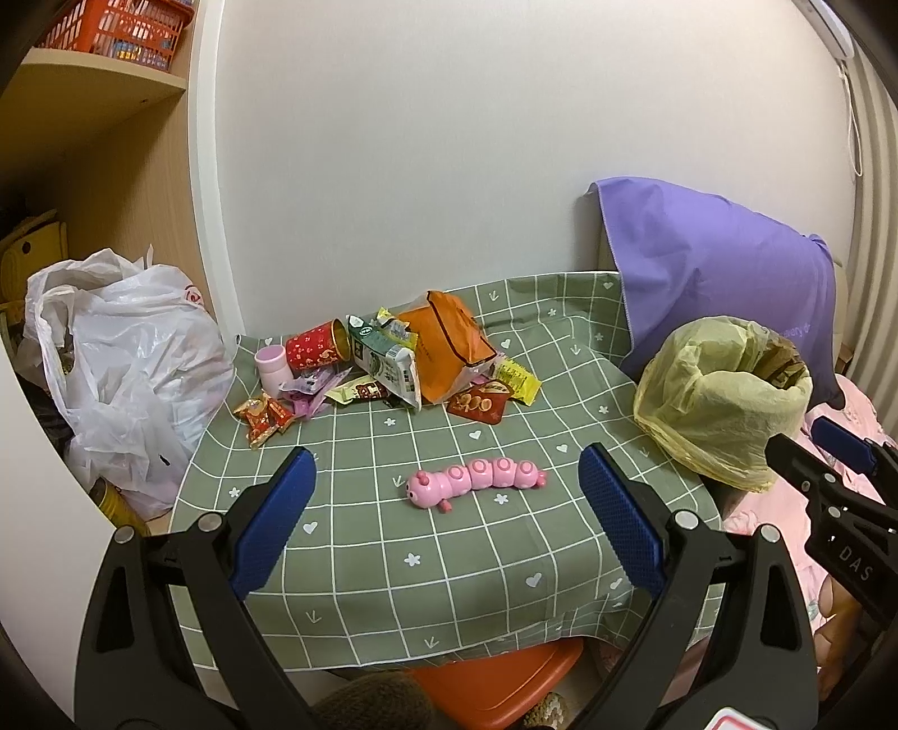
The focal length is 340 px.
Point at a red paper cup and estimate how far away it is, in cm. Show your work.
Location: (315, 351)
Opposite edges: (313, 328), (322, 367)
Span in the image = √((322 − 313)² + (367 − 328)²) = 40 px
Physical span ≈ 5.6 cm
Depth = focal length × physical span / span in the image = 340 × 5.6 / 40 = 47.6 cm
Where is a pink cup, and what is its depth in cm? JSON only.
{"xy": [270, 363], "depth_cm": 44.2}
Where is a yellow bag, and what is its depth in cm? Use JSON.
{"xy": [724, 393], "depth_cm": 26.7}
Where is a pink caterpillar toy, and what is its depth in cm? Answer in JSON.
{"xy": [477, 480], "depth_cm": 32.4}
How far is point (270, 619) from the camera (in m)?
0.21
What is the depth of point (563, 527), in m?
0.29
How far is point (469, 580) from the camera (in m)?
0.25
